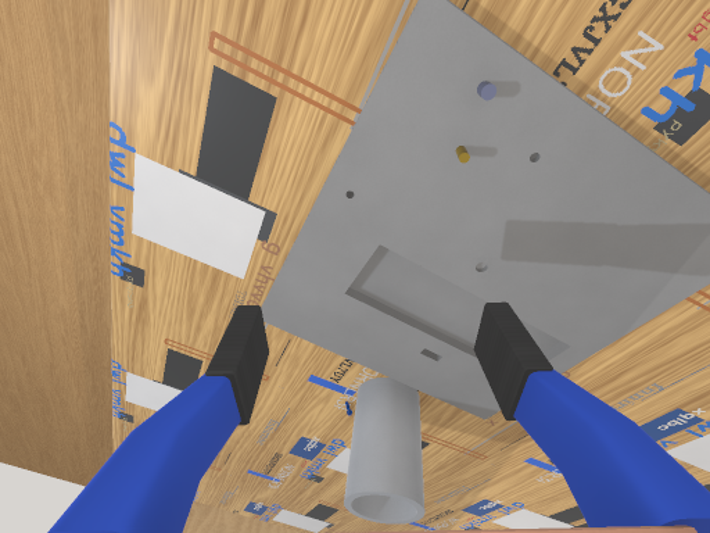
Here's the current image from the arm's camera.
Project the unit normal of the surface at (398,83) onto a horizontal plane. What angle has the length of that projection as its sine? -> 0 degrees
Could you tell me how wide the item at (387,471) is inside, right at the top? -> 0.043 m
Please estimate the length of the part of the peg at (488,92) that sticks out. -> 0.009 m
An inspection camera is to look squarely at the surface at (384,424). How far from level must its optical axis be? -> 0 degrees
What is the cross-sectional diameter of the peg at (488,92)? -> 0.006 m
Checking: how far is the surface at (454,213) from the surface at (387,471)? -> 0.164 m
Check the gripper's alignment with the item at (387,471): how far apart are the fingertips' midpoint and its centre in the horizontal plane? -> 0.170 m
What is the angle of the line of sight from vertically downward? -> 36 degrees
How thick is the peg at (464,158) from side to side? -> 0.004 m
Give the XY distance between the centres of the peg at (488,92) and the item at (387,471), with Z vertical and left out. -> 0.234 m
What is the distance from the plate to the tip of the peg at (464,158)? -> 0.011 m
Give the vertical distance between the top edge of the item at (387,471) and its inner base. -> 0.079 m
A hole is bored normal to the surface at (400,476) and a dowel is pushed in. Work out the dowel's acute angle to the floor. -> 0 degrees
